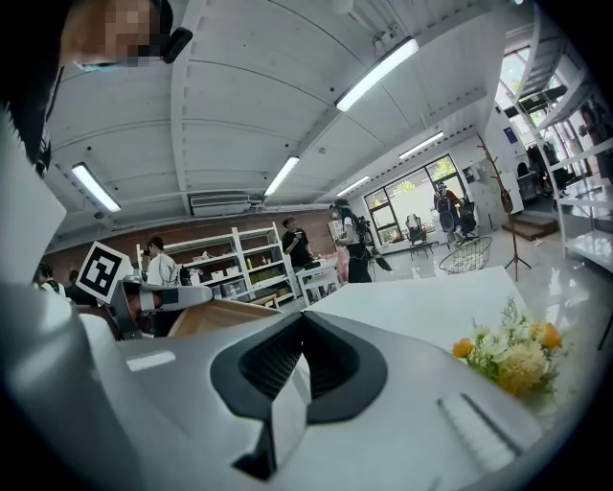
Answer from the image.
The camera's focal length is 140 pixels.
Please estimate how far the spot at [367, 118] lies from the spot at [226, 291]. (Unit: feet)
14.0 feet
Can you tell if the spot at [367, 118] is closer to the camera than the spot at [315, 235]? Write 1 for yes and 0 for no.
1
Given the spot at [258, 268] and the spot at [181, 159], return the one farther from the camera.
The spot at [258, 268]
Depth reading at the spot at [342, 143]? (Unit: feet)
8.4 feet
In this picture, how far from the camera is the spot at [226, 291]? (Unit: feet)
9.1 feet
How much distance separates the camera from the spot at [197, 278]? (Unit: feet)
8.0 feet
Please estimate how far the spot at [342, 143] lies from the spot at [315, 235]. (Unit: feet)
9.8 feet
